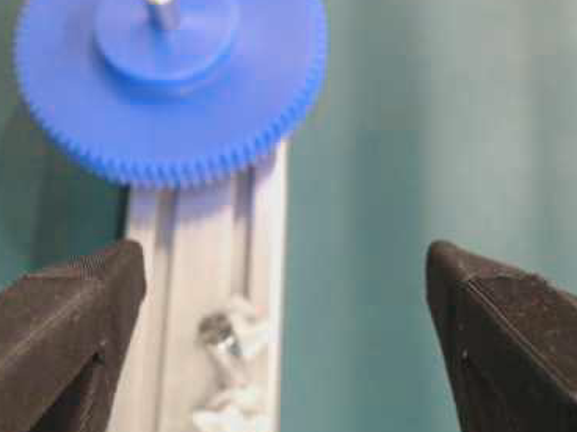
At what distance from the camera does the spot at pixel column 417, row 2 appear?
Roughly 18.0 inches
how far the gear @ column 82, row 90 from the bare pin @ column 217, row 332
Roughly 4.7 inches
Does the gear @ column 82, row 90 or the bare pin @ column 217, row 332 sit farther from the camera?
The gear
